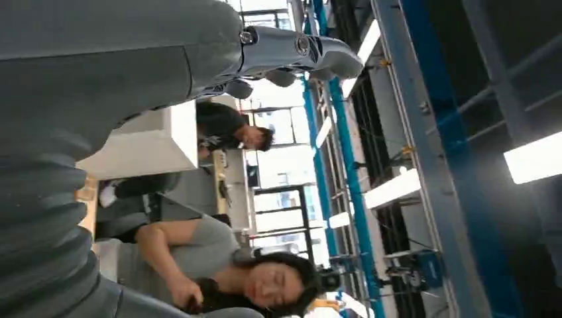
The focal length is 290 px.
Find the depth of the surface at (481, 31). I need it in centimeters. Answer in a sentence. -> The estimated depth of the surface at (481, 31) from the camera is 201.7 cm.
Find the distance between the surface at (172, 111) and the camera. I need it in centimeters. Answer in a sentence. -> Measured from the camera, the surface at (172, 111) is 57.1 cm away.
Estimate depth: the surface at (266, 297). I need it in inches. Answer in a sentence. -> The camera is separated from the surface at (266, 297) by 34.0 in.
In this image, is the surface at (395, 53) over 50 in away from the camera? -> Yes.
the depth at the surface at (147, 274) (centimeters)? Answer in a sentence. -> The camera sees the surface at (147, 274) at a depth of 94.4 cm.
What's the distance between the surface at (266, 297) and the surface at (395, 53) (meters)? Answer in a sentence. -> The straight-line distance between the surface at (266, 297) and the surface at (395, 53) is 2.555 m.
